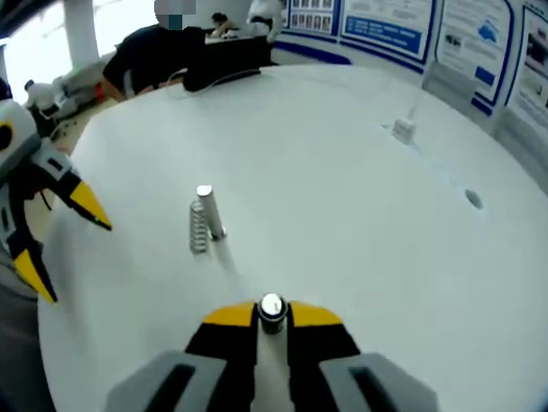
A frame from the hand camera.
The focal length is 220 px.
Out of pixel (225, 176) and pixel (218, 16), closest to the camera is pixel (225, 176).
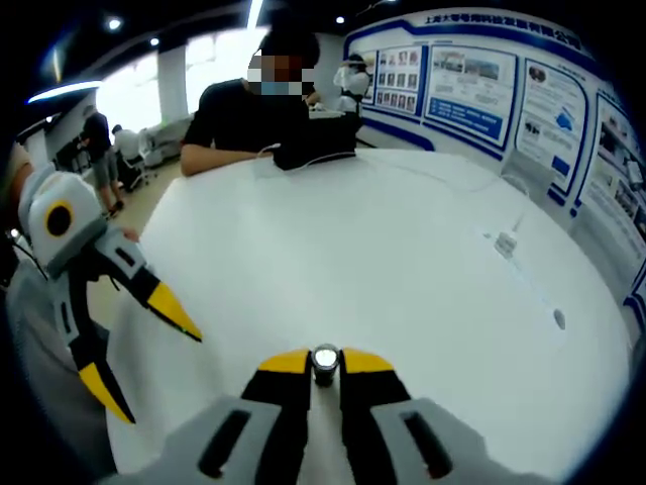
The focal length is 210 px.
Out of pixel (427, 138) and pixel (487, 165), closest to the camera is pixel (487, 165).
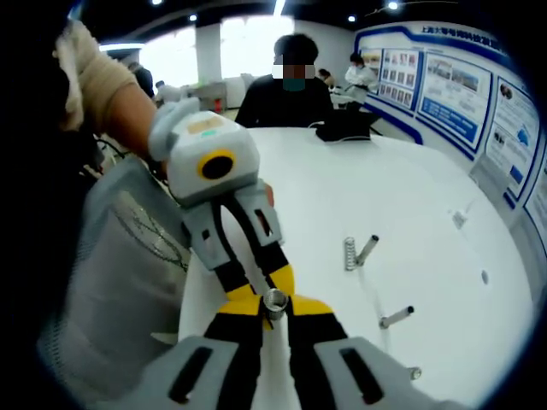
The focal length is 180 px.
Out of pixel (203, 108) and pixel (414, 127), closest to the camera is pixel (414, 127).
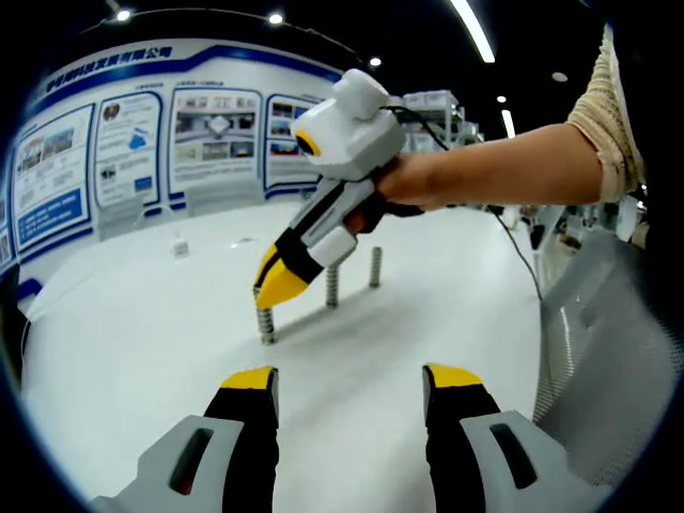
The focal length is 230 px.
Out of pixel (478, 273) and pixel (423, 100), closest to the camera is pixel (478, 273).
